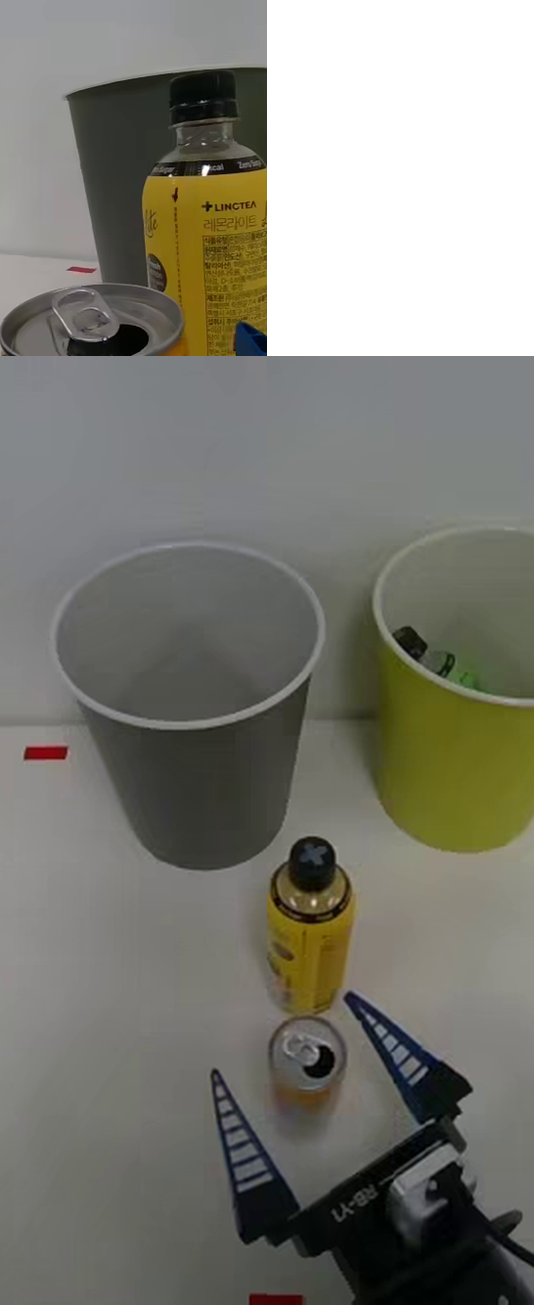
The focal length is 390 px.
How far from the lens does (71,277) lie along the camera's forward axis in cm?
53.3

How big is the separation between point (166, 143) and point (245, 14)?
0.778 ft

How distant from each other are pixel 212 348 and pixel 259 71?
22.3cm

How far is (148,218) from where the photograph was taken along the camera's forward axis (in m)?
0.181

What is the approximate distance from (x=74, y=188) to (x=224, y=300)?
460 mm

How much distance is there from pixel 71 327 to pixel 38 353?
0.013 meters

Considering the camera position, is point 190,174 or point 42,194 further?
point 42,194

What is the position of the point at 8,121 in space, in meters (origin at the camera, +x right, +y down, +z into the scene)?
(-0.209, -0.094, 0.639)

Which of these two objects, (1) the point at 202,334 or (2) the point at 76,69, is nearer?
(1) the point at 202,334

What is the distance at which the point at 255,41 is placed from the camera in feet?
1.517

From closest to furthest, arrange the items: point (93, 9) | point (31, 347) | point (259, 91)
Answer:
point (31, 347) < point (259, 91) < point (93, 9)

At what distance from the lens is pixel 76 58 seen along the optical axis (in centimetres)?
56.3

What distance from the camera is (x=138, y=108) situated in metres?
0.308

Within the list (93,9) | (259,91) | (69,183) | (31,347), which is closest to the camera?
(31,347)

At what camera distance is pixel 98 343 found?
95mm

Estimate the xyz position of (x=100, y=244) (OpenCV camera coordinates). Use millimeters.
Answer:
(-34, 69, 388)

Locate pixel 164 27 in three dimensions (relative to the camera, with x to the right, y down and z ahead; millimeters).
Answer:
(37, -183, 503)

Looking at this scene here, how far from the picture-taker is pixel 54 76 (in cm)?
58.5

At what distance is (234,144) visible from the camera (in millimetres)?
183

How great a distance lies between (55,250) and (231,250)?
0.513 m

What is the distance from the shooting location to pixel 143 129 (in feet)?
1.027

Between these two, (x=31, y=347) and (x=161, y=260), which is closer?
(x=31, y=347)

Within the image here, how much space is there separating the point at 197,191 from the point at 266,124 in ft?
0.677
